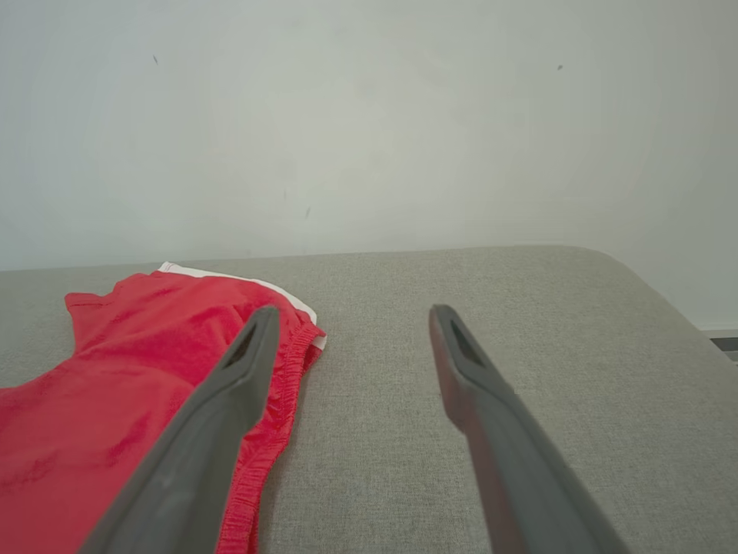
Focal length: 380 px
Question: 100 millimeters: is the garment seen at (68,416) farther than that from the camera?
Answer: yes

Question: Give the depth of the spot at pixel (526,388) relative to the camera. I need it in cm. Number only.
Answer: 29.1

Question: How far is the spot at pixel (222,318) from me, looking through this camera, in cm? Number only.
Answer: 32.9

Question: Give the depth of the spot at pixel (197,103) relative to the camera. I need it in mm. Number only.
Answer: 547

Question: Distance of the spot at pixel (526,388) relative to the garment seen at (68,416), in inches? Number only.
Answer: 13.7

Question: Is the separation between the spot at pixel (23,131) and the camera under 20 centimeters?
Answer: no

